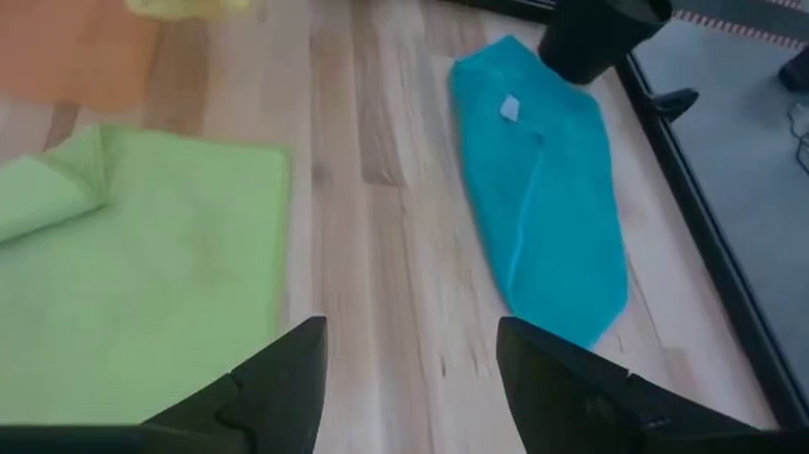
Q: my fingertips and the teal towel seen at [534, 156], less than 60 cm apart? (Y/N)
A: Y
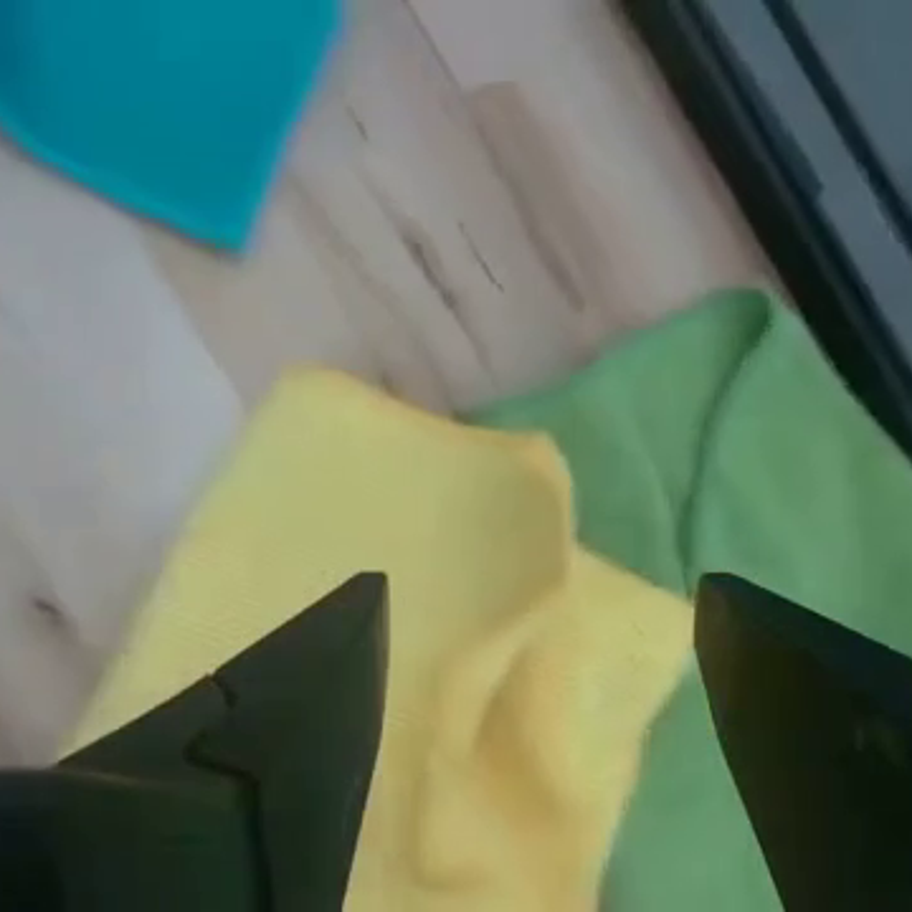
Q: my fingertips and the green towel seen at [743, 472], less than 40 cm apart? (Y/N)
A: Y
